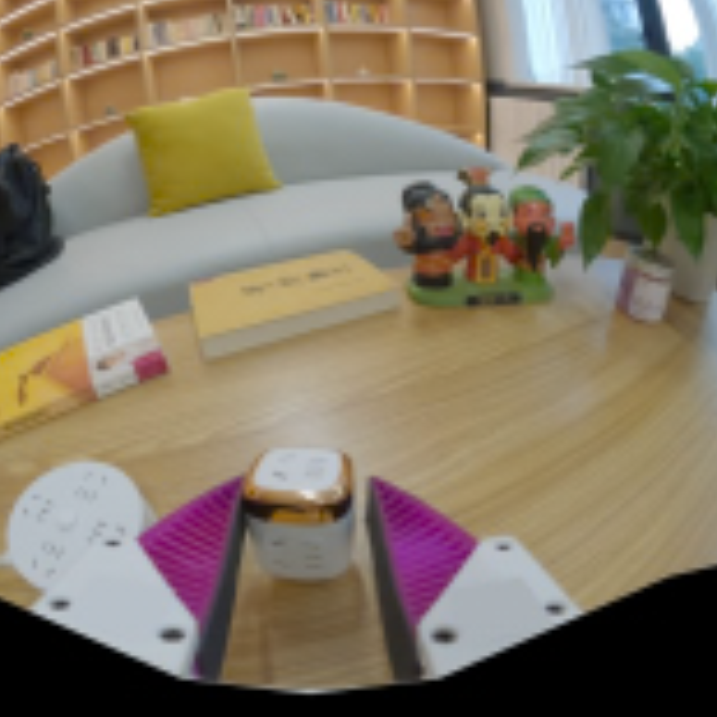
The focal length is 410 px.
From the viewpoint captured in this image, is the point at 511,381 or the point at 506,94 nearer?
the point at 511,381

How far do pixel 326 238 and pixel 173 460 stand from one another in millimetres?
622

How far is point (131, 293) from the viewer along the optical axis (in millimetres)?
651

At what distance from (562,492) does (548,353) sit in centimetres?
15.5

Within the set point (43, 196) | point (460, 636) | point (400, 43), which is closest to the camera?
point (460, 636)

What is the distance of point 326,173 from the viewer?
3.974 ft

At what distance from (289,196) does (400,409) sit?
916 millimetres

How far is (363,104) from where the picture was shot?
7.901 ft

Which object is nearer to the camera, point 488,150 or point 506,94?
point 506,94

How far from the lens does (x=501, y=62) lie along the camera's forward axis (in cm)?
226.6

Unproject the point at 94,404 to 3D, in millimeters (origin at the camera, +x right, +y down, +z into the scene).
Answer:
(-227, 45, 298)

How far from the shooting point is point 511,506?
22.2 cm

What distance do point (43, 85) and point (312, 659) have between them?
2.942m

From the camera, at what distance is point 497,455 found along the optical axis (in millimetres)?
255

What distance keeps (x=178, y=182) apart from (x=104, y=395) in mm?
909

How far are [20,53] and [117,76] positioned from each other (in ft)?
2.592

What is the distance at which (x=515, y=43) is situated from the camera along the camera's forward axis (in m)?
2.068

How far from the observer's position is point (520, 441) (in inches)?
10.37

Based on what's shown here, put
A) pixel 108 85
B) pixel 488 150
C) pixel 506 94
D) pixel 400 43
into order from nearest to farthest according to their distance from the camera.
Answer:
pixel 108 85
pixel 400 43
pixel 506 94
pixel 488 150

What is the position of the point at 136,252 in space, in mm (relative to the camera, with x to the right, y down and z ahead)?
(-474, -225, 755)

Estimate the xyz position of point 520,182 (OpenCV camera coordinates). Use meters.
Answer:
(0.525, -0.534, 1.114)

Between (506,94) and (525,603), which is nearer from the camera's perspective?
(525,603)

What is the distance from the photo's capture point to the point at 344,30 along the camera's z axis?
196.9 centimetres
